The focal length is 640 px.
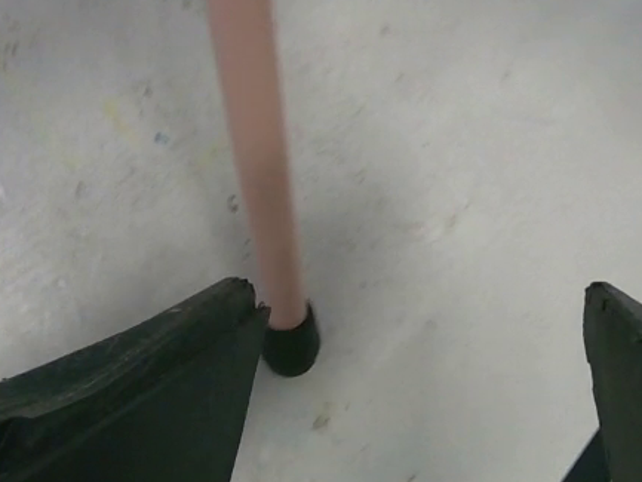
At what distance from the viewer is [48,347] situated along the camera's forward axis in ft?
0.671

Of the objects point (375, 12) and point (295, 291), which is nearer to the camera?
point (295, 291)

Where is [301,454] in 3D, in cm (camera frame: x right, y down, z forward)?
(-0.6, 7.3, 22.7)

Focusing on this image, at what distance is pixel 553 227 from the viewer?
278mm

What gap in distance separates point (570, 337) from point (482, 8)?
15.4 centimetres

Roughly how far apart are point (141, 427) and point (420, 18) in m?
0.216

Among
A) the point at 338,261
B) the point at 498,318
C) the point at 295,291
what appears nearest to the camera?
the point at 295,291

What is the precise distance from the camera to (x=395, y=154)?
0.253 metres

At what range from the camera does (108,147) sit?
21.7 cm

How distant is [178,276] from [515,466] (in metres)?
0.153

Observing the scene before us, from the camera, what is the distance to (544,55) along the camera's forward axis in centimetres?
28.9

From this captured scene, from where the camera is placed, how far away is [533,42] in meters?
0.286

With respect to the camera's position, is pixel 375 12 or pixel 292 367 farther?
pixel 375 12

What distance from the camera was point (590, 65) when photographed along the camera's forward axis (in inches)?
11.78

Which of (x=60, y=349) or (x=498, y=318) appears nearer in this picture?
(x=60, y=349)

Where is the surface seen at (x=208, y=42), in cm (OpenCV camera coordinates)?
(-3.8, -6.9, 23.2)

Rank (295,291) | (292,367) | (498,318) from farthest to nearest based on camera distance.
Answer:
(498,318) > (292,367) > (295,291)

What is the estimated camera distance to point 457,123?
26.6 cm

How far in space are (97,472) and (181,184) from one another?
144 mm

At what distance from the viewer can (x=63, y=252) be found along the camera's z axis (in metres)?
0.209

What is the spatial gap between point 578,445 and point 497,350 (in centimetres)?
6.1

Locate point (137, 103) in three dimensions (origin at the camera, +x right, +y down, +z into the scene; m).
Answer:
(-0.058, -0.045, 0.221)

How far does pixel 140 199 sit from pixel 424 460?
13.8 cm
